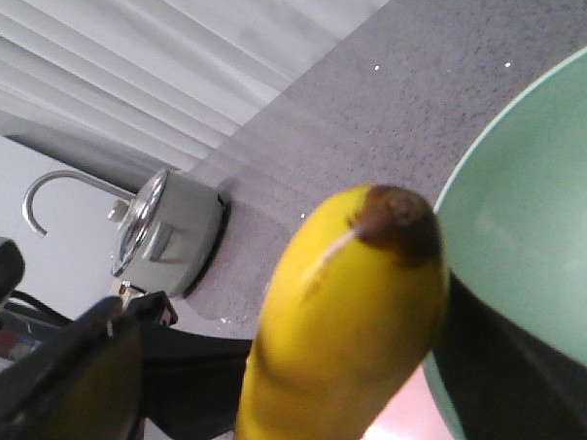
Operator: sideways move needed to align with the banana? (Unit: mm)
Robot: 13 to the right
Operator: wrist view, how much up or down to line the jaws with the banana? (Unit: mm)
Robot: 15 up
